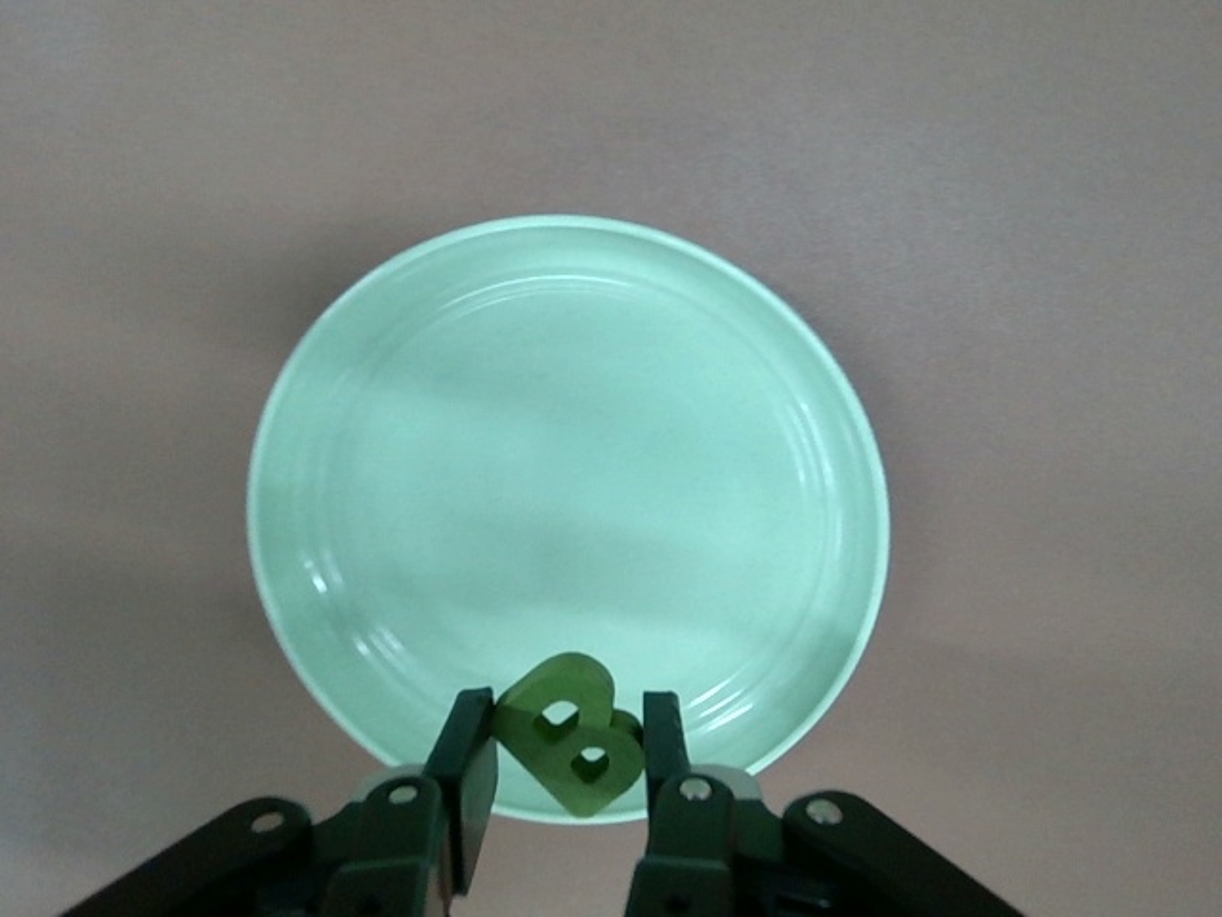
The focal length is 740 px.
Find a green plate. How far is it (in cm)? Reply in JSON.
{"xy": [558, 434], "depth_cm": 24.0}
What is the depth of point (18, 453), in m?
0.257
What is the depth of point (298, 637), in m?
0.242
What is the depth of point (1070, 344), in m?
0.225
